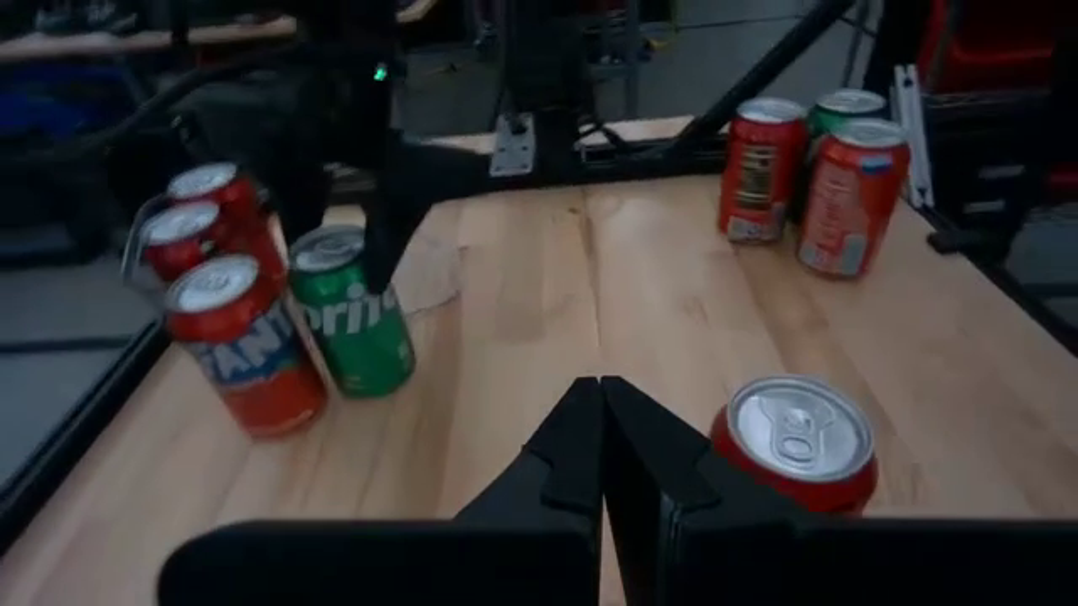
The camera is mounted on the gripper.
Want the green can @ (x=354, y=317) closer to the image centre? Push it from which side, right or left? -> left
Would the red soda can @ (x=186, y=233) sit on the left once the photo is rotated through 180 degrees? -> no
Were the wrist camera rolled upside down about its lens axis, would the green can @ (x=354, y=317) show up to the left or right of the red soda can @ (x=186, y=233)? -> left
